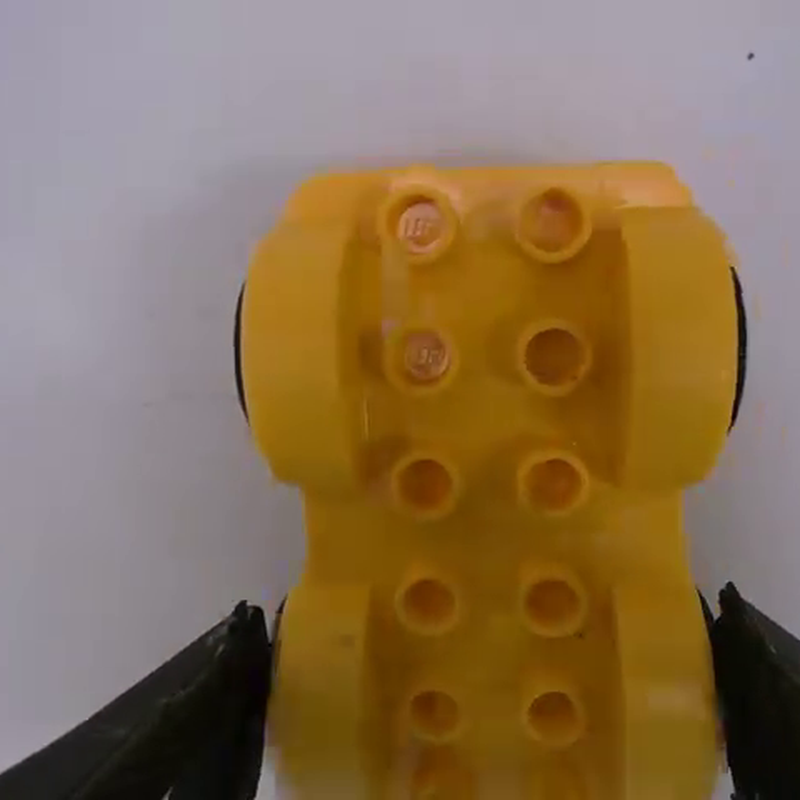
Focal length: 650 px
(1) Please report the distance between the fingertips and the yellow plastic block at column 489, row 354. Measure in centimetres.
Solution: The gap from the gripper tips to the yellow plastic block at column 489, row 354 is around 4.4 centimetres.
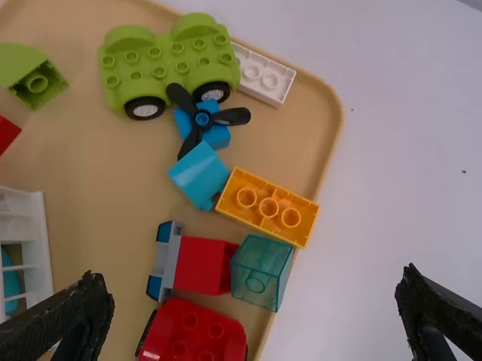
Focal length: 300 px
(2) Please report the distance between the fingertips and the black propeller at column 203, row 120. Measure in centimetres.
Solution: The gap from the gripper tips to the black propeller at column 203, row 120 is around 13.5 centimetres.
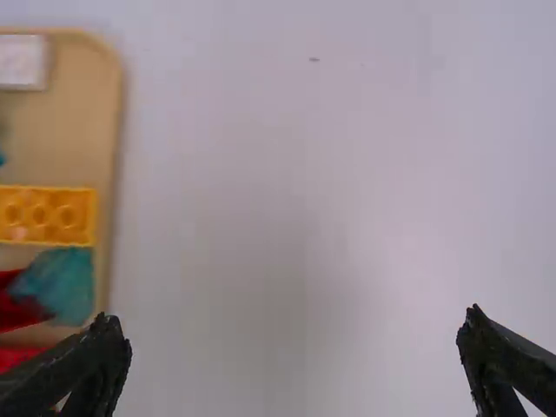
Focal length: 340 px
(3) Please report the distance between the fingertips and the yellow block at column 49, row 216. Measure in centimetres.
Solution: The gap from the gripper tips to the yellow block at column 49, row 216 is around 16.1 centimetres.
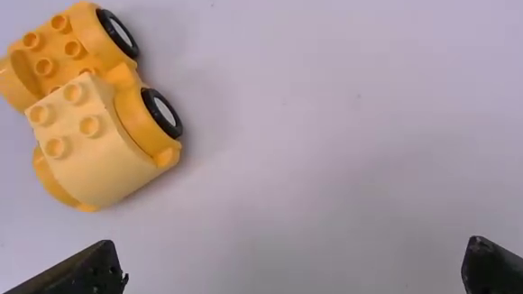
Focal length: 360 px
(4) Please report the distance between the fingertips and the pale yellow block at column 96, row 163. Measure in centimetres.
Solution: The gap from the gripper tips to the pale yellow block at column 96, row 163 is around 9.4 centimetres.
